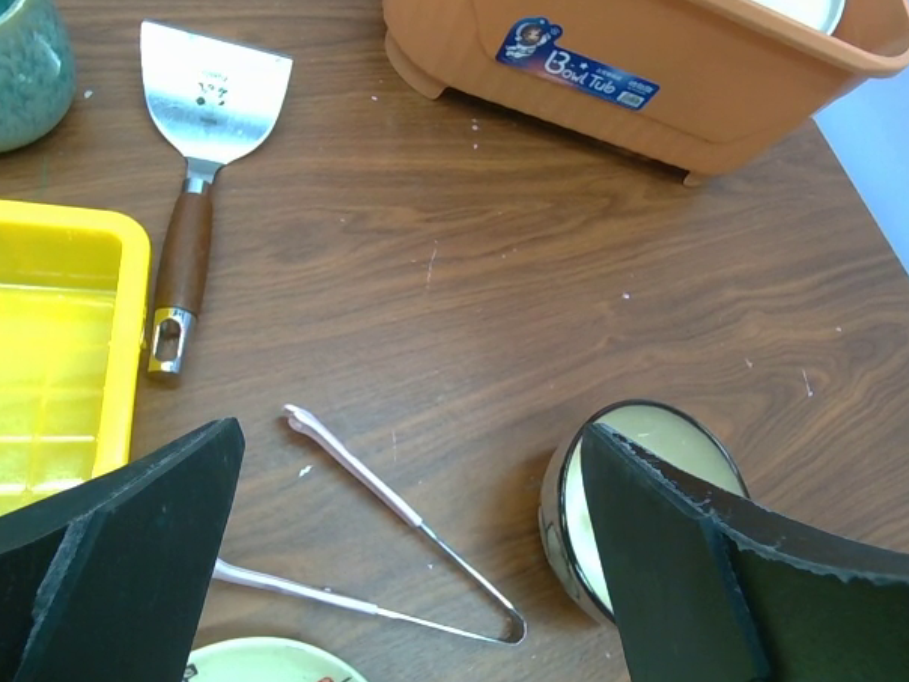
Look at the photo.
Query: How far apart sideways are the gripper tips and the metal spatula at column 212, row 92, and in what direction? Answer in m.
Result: left by 0.136
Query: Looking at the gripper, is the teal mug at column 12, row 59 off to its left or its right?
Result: left
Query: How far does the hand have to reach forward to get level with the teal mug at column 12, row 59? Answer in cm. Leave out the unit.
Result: 21.5
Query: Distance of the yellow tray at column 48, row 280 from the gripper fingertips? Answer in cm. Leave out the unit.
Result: 26.1
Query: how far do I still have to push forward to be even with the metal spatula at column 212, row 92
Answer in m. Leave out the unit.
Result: 0.287
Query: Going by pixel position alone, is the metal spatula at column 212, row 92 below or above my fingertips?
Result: above
